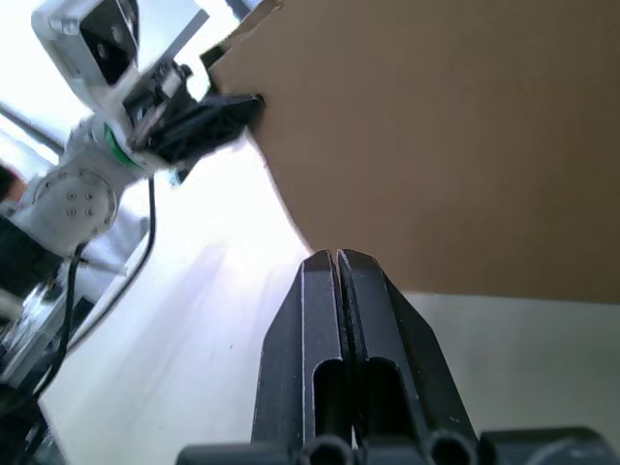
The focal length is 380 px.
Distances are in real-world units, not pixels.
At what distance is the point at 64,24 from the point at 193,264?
0.929ft

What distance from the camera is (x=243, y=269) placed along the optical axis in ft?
1.131

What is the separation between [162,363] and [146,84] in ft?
0.781

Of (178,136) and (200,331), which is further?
(200,331)

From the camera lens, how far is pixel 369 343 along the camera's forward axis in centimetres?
6.3

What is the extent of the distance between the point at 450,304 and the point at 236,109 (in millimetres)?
135

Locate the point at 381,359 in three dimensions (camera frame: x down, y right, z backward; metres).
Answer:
(0.020, 0.012, -0.061)

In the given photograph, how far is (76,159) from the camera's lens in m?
0.250

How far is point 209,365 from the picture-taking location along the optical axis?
0.287 metres

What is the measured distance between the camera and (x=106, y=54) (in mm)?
192

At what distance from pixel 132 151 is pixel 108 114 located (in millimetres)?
24

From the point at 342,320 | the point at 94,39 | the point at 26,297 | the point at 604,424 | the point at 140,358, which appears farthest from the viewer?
the point at 140,358

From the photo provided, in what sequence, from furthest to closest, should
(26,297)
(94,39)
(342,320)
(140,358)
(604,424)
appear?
(140,358), (26,297), (94,39), (604,424), (342,320)

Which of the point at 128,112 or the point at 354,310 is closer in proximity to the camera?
the point at 354,310

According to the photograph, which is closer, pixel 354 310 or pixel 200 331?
pixel 354 310

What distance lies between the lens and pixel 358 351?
6.3cm

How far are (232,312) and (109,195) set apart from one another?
12.9 centimetres

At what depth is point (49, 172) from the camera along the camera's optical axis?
250 millimetres

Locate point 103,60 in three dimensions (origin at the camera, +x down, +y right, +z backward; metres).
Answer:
(-0.088, -0.102, -0.192)

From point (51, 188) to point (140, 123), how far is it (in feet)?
0.277

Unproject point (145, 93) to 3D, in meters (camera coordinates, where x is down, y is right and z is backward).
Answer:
(-0.077, -0.087, -0.209)

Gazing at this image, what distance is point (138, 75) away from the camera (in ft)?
0.698

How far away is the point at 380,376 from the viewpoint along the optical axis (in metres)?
0.061
